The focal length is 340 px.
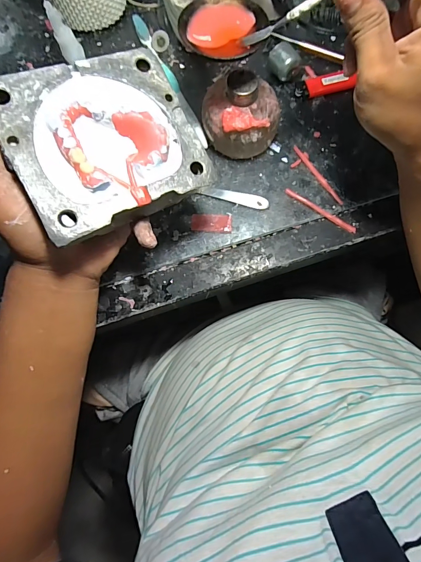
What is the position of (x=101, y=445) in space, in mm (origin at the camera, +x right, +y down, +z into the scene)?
(-145, 222, 496)

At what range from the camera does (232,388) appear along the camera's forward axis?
1.044 ft

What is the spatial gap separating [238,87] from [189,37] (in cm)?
5.5

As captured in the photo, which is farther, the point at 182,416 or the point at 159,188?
the point at 182,416

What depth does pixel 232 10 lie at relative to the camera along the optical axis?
0.873 feet

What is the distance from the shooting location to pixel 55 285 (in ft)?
0.87

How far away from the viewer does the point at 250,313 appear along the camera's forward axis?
38.3 cm

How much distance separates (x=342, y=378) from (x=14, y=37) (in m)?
0.51

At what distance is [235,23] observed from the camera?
0.27 m

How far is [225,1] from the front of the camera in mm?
268

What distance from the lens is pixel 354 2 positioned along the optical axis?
191mm

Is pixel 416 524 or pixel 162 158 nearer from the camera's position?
pixel 416 524

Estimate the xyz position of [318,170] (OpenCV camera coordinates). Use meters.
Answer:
(0.114, -0.116, 0.338)

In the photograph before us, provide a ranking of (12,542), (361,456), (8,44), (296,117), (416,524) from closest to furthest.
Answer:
(416,524) → (361,456) → (12,542) → (296,117) → (8,44)

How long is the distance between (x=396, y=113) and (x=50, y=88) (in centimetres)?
23.1

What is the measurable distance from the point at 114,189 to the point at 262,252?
15.0cm

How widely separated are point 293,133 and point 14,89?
25.3 centimetres

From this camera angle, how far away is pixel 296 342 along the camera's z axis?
323 mm

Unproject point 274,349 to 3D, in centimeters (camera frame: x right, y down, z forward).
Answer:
(6.3, 6.5, 32.5)

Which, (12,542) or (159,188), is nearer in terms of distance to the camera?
(159,188)

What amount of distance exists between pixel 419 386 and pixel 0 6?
617mm

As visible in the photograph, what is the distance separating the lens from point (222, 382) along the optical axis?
326 millimetres

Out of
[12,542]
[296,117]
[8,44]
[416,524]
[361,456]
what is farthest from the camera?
[8,44]
